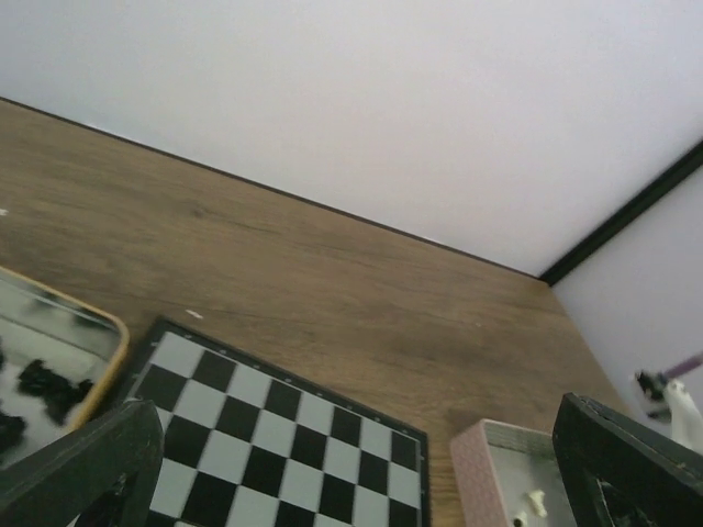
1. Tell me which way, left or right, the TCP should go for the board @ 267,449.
left
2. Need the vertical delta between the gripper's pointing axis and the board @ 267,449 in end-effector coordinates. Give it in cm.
19.7 down
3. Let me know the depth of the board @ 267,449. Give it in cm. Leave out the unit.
33.2
